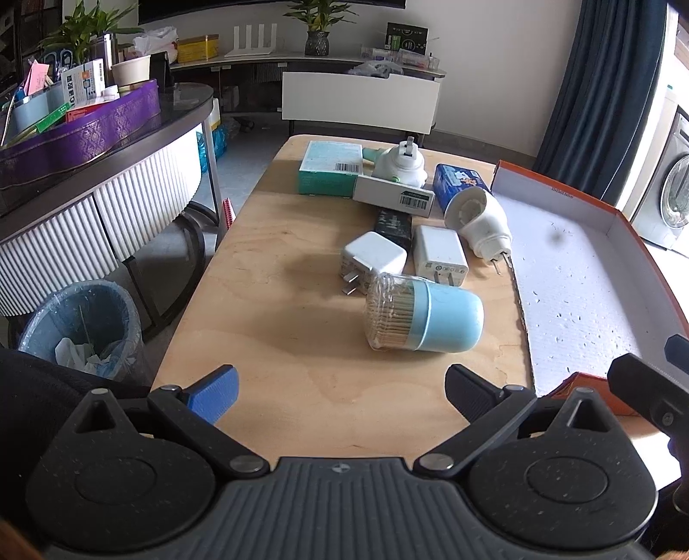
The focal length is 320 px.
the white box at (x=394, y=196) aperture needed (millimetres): 26
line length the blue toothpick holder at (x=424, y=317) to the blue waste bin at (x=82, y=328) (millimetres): 517
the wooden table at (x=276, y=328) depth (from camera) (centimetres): 21.9
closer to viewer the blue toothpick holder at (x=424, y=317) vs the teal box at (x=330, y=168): blue toothpick holder
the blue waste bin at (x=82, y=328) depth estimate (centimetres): 39.5
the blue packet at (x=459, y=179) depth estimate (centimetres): 34.2
